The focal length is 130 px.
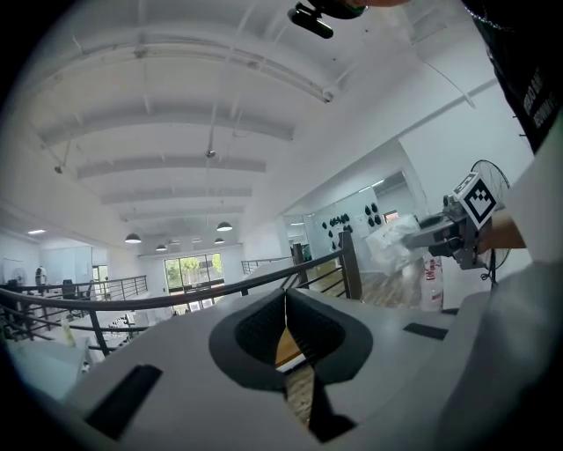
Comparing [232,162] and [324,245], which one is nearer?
[232,162]

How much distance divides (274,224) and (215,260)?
4.351 metres

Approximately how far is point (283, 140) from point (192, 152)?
2.136 m

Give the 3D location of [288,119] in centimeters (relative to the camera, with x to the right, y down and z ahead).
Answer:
(13.6, -214.0, 228.0)

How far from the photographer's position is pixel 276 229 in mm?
4053

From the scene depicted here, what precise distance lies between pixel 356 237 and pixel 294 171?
257.3cm

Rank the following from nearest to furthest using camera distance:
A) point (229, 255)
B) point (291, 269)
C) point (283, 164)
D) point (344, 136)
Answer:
point (291, 269) < point (344, 136) < point (283, 164) < point (229, 255)

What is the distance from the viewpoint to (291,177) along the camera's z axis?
2.792m

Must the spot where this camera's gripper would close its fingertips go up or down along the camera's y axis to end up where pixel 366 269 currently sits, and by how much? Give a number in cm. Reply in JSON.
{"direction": "down", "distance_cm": 125.6}

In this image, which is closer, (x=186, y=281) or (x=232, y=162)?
(x=232, y=162)

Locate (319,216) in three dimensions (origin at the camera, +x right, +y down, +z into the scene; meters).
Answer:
(1.345, -0.305, 4.652)

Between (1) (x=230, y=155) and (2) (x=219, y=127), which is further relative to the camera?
(1) (x=230, y=155)

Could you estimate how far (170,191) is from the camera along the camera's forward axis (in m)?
3.505

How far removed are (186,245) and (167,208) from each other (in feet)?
6.867

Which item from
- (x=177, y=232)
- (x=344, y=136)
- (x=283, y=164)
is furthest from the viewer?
(x=177, y=232)

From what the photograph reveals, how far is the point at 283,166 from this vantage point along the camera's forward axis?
9.911ft

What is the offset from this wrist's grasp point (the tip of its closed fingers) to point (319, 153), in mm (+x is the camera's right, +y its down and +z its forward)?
(634, -1272, 1964)

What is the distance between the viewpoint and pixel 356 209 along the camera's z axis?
347.9 cm

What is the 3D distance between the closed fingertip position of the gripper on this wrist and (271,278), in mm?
1172

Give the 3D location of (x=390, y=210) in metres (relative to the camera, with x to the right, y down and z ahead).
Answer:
(4.958, -0.675, 5.112)

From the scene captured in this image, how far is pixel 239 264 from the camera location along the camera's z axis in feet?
22.188

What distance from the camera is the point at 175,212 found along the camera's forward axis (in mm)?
4518

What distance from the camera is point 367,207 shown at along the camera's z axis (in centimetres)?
320.4

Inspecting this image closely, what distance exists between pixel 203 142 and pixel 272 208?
234.2 centimetres

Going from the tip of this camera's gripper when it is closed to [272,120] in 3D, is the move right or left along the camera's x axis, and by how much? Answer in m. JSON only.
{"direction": "left", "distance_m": 0.206}

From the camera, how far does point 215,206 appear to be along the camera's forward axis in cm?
529.1

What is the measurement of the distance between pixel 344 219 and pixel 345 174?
6.943 ft
